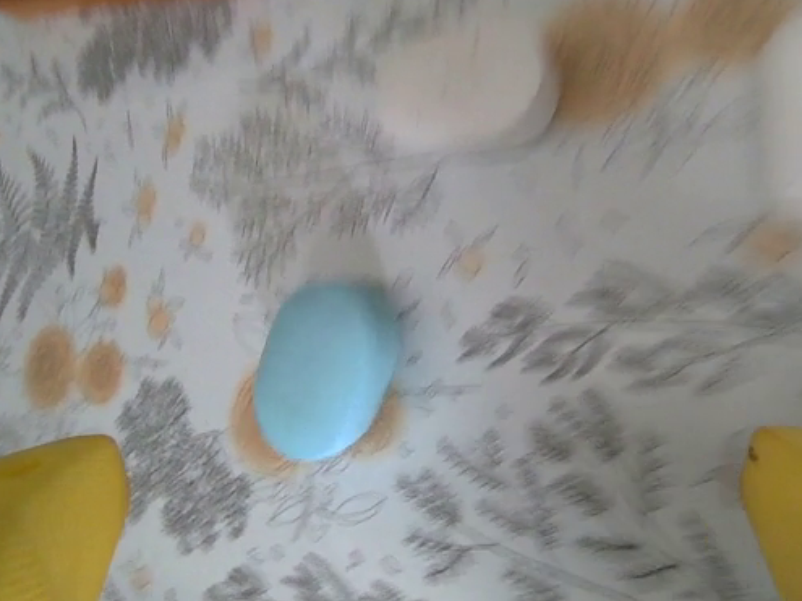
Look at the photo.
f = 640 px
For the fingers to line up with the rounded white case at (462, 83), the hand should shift 1.1 centimetres right.
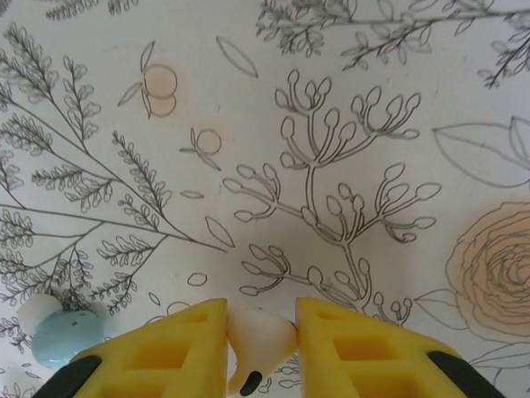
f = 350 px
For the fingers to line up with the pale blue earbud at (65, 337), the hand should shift 5.8 centimetres left.
